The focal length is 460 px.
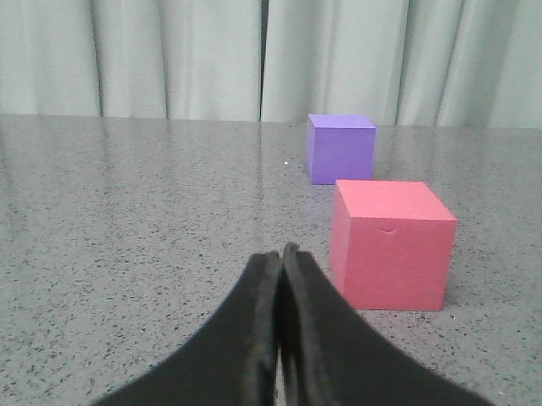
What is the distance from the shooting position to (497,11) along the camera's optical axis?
0.67 metres

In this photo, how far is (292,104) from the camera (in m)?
0.72

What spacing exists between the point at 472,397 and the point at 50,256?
1.045ft

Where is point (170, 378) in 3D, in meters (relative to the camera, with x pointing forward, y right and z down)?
(0.067, -0.014, 0.024)

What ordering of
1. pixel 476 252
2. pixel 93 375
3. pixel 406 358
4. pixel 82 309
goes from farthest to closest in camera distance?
pixel 476 252 → pixel 82 309 → pixel 93 375 → pixel 406 358

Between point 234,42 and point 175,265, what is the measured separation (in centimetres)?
44.8

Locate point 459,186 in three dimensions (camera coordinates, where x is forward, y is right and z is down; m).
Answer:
(0.477, 0.194, -0.017)

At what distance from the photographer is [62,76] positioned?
680 mm

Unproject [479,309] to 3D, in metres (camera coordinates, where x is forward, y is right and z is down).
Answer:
(0.282, 0.125, 0.064)

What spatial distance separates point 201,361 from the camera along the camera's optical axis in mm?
71

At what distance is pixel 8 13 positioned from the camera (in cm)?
64.9

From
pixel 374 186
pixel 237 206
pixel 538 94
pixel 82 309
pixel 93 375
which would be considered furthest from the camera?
pixel 538 94

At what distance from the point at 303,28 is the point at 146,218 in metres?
0.42

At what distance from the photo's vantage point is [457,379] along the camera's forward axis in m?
0.23

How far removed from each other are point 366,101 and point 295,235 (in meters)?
0.41

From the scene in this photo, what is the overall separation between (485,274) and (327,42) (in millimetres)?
465

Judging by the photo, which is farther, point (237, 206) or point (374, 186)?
point (237, 206)

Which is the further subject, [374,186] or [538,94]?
[538,94]

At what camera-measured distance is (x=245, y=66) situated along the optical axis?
0.69 meters

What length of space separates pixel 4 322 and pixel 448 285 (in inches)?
10.36

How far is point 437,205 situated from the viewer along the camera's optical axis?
273 mm

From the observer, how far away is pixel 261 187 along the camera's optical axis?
457 millimetres
